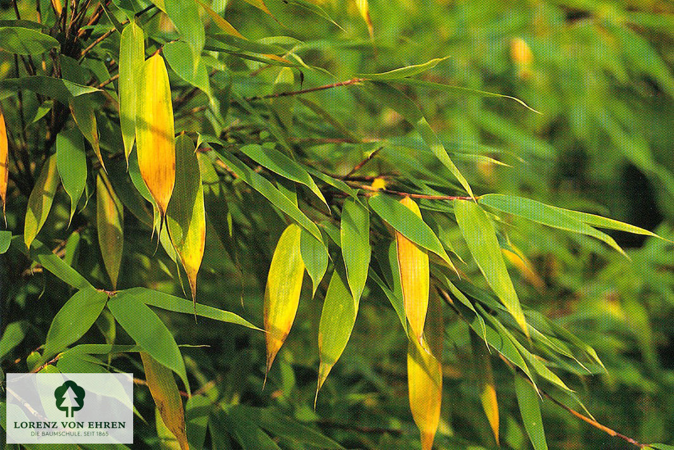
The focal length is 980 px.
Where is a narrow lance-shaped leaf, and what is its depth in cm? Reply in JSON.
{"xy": [188, 211], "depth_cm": 57.3}
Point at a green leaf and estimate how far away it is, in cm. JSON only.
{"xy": [544, 215], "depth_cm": 60.1}
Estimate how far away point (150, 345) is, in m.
0.574
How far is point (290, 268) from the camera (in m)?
0.603
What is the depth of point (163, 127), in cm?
56.1
